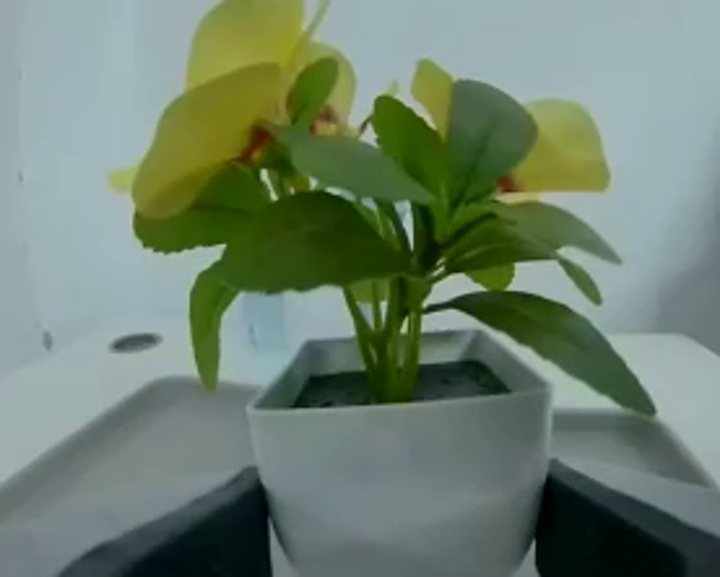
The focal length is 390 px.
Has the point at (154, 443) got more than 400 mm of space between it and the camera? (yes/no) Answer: No
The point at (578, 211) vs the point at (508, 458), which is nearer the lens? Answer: The point at (508, 458), it seems.
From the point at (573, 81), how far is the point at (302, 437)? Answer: The distance is about 590 mm.
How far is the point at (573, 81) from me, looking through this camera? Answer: It's 462 mm away.
